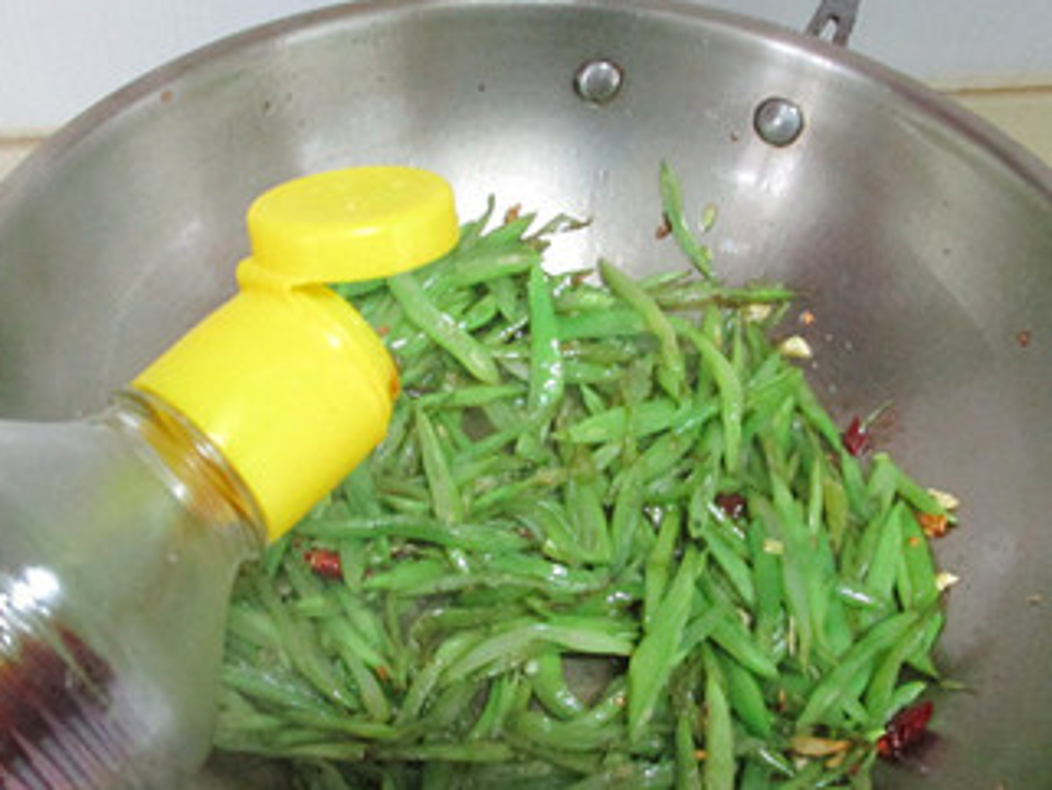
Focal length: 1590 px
<question>width check, the yellow bottle cap located at [306, 335] vs 1 inch: is it wider
Answer yes or no.</question>
<answer>yes</answer>
<question>Whats the length of the yellow bottle cap located at [306, 335]
(Unit: inches) Round it.</question>
<answer>3 inches, roughly.</answer>
